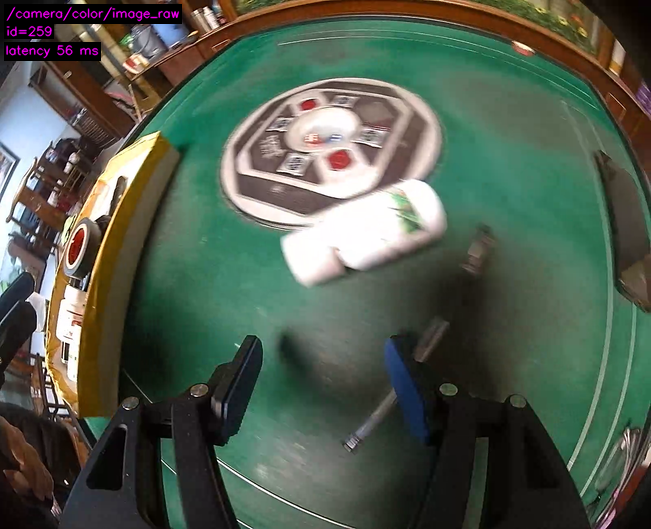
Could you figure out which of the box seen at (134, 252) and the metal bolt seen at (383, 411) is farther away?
box
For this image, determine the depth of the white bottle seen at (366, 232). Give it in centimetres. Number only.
11.7
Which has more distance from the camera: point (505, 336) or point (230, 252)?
point (230, 252)
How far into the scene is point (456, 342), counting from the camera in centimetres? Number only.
11.7
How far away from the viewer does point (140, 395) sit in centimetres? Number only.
15.0
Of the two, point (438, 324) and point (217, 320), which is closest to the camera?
point (438, 324)
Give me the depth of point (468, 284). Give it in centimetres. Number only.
12.5
